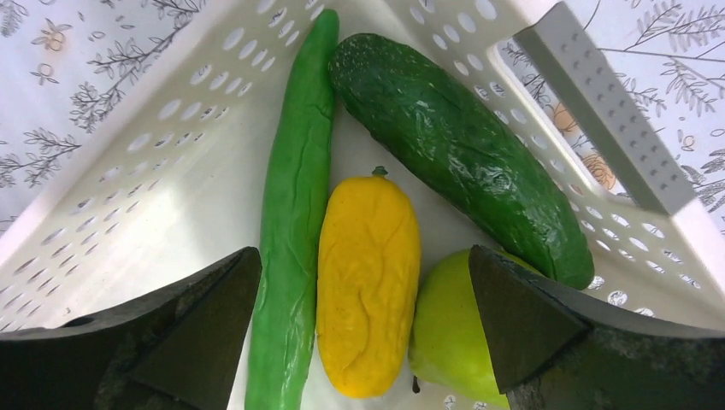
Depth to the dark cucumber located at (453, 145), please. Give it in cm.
Approx. 15 cm.
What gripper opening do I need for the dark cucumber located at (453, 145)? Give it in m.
Approx. 0.04 m.
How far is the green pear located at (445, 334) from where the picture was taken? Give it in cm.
Approx. 16 cm.
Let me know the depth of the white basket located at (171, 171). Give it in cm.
Approx. 17 cm.
